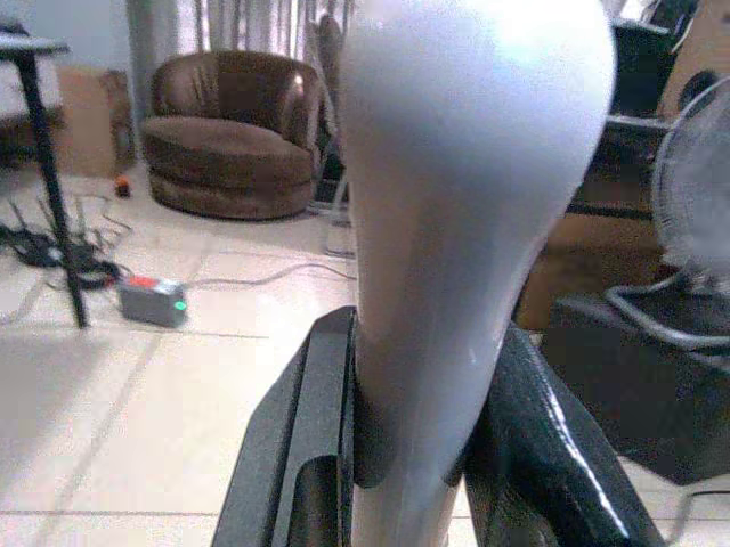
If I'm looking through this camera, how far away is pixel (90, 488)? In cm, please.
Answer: 78.2 centimeters
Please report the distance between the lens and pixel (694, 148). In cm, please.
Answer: 83.5 centimeters
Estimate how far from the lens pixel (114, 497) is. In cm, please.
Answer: 77.4 centimeters
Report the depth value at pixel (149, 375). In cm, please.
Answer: 102.2 centimeters
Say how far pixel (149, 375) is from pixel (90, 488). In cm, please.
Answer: 27.7 centimeters
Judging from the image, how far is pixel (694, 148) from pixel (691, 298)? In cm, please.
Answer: 36.4 centimeters
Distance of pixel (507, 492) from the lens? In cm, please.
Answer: 5.9 centimeters
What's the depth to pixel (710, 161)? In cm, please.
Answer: 83.4 centimeters
